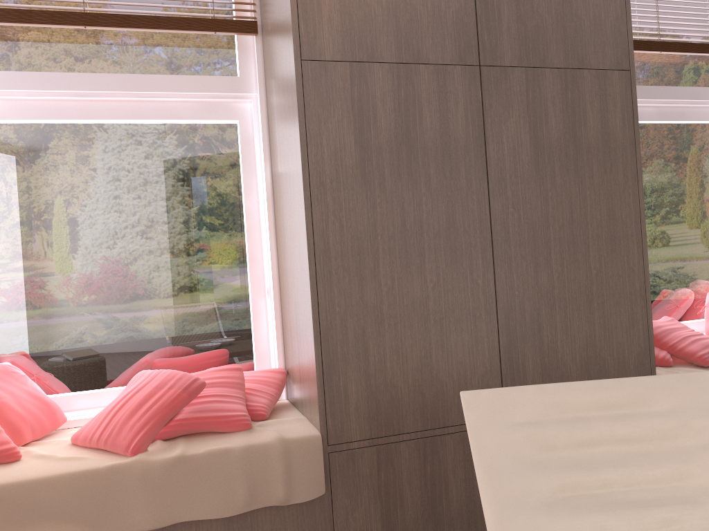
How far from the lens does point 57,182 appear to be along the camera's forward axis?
8.27 feet

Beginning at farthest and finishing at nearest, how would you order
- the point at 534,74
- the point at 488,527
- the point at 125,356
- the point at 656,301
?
1. the point at 656,301
2. the point at 125,356
3. the point at 534,74
4. the point at 488,527

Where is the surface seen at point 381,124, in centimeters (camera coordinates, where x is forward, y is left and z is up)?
(217, -9, 50)

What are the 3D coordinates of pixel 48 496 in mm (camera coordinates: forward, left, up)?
(1815, 906, -685)

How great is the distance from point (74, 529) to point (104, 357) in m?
0.86

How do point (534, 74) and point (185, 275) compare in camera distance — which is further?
point (185, 275)

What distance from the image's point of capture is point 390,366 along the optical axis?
2159 millimetres

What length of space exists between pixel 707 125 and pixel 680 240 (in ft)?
2.27

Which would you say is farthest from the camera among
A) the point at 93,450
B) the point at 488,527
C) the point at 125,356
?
the point at 125,356

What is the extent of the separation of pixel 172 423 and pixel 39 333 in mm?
817

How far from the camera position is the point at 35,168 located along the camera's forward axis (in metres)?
2.50

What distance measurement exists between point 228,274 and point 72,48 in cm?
112

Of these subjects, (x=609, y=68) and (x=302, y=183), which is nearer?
(x=302, y=183)

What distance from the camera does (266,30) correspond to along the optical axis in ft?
8.31

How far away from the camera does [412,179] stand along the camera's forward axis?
2.20m

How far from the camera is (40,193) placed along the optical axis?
2.50 meters

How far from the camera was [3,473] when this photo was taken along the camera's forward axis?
1.86 m

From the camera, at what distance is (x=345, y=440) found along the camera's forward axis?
211 centimetres

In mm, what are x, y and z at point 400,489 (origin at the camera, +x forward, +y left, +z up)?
(2161, -162, -791)

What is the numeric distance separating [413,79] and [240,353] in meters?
1.38

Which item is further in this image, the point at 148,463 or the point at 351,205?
the point at 351,205

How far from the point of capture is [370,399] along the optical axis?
7.00ft

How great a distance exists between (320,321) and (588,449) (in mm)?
950
